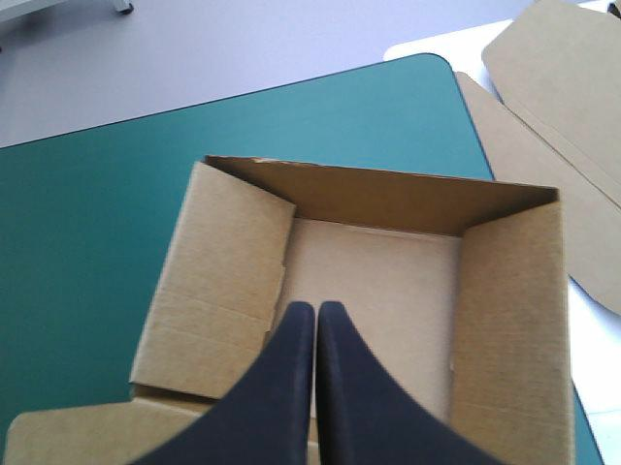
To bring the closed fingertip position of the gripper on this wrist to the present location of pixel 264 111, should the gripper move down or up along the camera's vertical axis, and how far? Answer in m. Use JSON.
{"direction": "up", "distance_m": 0.148}

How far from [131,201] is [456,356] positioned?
1.233 feet

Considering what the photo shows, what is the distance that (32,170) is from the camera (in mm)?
589

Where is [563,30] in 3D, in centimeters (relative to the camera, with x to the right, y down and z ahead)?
(30.7, -21.7, 58.5)

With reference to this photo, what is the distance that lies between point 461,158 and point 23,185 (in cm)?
50.7

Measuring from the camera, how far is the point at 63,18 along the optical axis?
1.397 metres

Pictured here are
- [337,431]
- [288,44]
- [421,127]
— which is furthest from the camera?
[288,44]

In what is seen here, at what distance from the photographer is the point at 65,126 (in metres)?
1.207

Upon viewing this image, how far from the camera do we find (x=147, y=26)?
4.335 feet

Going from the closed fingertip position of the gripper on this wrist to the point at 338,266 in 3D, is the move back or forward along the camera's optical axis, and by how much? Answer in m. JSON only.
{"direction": "forward", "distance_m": 0.343}

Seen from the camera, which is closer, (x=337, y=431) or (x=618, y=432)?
(x=337, y=431)

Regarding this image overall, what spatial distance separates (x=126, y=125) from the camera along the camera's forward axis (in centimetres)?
59.3

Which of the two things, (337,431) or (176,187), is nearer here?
(337,431)

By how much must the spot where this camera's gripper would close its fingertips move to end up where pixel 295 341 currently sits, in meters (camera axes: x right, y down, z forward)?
(-0.004, -0.006, -0.026)

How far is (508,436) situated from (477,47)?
479mm

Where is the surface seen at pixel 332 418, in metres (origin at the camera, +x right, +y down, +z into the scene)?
(0.004, 0.033, 0.076)

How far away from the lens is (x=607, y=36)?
0.567 metres

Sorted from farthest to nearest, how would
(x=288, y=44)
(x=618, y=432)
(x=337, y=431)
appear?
1. (x=288, y=44)
2. (x=618, y=432)
3. (x=337, y=431)

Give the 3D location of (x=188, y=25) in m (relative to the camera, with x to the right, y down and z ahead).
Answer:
(-0.323, -0.495, 1.293)

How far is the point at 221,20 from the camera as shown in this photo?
4.201 ft

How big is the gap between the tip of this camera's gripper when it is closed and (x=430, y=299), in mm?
335

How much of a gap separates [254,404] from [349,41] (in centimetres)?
116.9

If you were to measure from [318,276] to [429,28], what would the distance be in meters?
0.844

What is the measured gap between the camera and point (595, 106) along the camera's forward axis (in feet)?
1.758

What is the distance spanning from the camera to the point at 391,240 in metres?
0.467

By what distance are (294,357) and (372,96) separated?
49.1 centimetres
